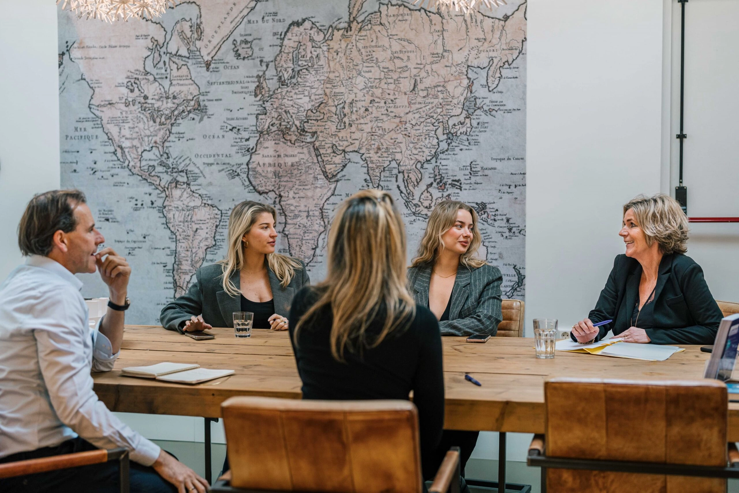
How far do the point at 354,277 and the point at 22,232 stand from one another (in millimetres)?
1073

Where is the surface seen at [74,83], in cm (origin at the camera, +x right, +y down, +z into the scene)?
(-200, -110, 418)

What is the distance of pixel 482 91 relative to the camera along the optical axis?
3.71 m

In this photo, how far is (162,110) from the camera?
13.4ft

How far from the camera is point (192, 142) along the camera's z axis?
4051 mm

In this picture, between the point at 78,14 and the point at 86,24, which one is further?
the point at 86,24

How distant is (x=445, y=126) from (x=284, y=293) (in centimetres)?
142

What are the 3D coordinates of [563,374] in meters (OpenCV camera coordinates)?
(0.63, 0.41, 1.99)

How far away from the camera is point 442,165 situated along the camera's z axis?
3.79 meters

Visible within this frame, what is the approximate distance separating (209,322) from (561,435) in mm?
2253

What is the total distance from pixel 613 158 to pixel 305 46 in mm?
1999

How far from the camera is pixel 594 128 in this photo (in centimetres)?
359

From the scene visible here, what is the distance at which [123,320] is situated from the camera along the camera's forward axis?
2.22 metres

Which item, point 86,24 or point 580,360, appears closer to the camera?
point 580,360

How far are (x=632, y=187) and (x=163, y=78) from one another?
3017mm

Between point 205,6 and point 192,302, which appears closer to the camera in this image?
point 192,302

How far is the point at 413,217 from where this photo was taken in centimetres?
384

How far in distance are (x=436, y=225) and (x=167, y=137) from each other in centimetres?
198

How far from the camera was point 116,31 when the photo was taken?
4121 millimetres

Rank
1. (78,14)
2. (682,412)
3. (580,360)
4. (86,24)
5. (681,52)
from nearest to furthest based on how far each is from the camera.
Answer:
(682,412) → (580,360) → (78,14) → (681,52) → (86,24)

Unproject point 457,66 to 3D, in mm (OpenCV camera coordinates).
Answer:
(531, -1089, 3740)

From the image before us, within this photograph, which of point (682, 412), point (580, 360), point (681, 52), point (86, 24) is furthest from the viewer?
point (86, 24)

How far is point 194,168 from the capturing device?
405 centimetres
